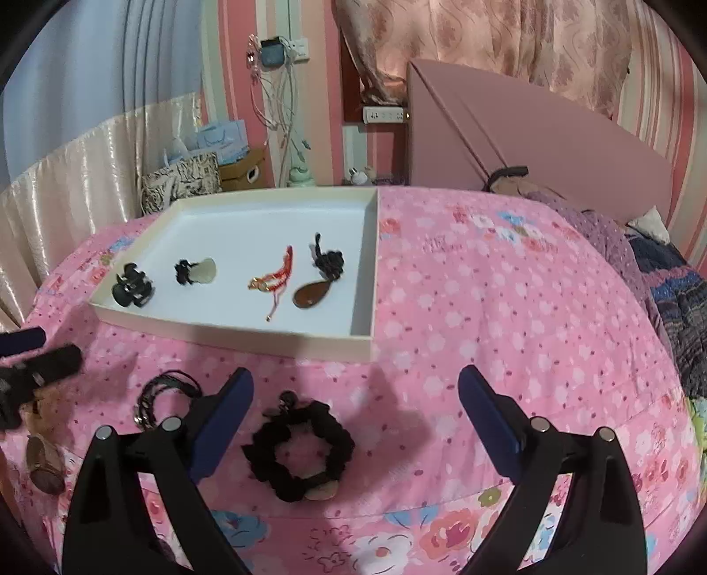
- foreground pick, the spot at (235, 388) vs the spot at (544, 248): the spot at (235, 388)
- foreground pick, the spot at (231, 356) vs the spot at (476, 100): the spot at (231, 356)
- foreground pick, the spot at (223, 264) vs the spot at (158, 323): the spot at (158, 323)
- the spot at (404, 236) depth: 30.7cm
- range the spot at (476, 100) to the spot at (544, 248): 74.5cm
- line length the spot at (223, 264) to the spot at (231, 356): 12.9cm
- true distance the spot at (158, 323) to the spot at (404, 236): 27.2cm
